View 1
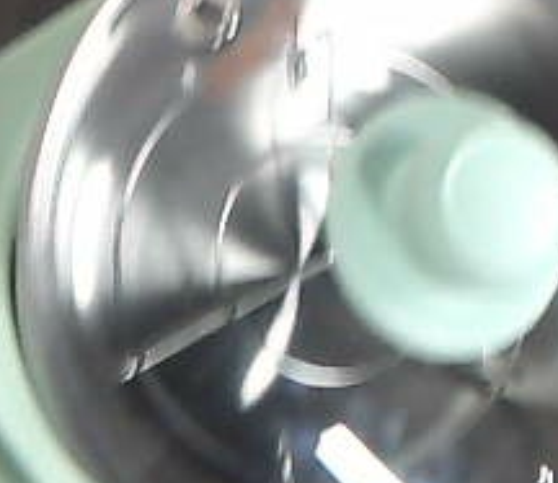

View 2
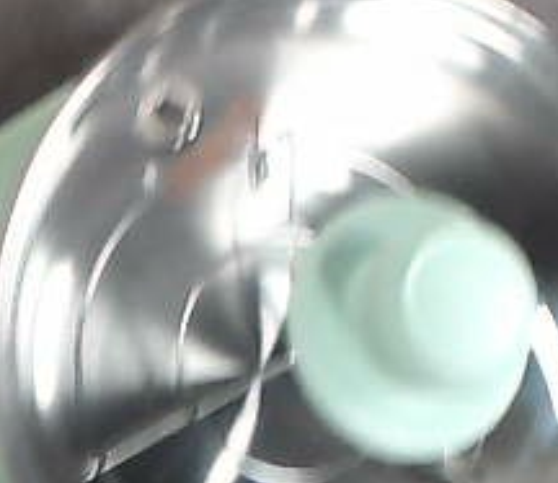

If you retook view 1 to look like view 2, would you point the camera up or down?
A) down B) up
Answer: B)
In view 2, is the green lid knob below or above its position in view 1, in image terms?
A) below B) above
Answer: A)
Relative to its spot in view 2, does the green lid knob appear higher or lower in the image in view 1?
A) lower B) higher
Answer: B)
